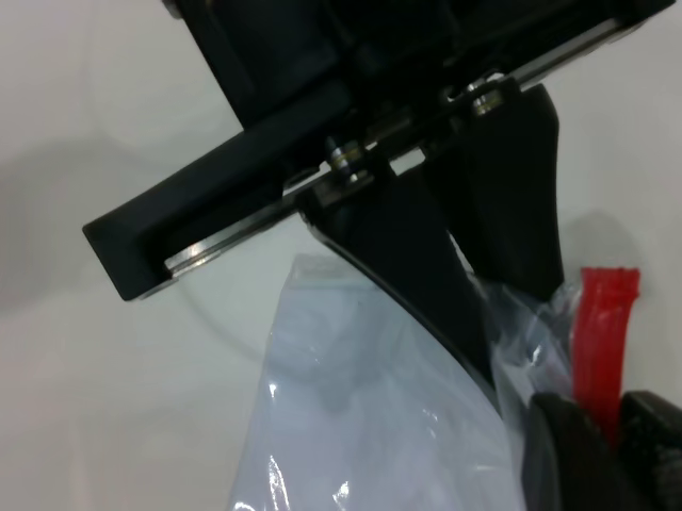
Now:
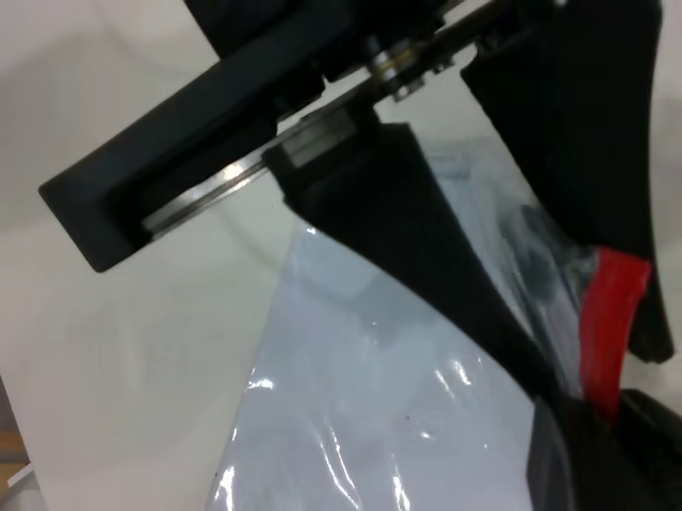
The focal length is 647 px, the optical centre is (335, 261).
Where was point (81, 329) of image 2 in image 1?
[31, 460]
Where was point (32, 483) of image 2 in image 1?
out of view
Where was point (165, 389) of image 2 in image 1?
out of view
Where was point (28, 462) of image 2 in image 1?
out of view
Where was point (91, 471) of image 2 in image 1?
out of view
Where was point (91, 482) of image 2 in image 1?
out of view
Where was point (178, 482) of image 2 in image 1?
out of view
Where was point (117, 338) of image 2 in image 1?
[69, 472]
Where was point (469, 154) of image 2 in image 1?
hidden
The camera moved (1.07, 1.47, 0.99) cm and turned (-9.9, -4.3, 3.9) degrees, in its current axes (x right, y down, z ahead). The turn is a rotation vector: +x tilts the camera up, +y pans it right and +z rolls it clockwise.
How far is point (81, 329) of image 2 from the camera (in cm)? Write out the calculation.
In image 1: (31, 460)
Lens distortion: small
Corrected for the turn = (31, 460) rotated by (9.9, 4.3, -3.9) degrees = (108, 356)
Disparity in x = 108 - 81 = 27 px
Pixels from centre = 108 - 335 = -227 px
Depth = (focal length * move right - pixels from centre * move ahead) / disparity = (647 * 1.07 - (-227) * 0.99) / 27 = (692.29 - (-224.73)) / 27 = 917.02 / 27 = 34.0 cm
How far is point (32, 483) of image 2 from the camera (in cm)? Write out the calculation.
In image 1: out of view, so can't triangulate
Estimated depth ~ 32.7 cm
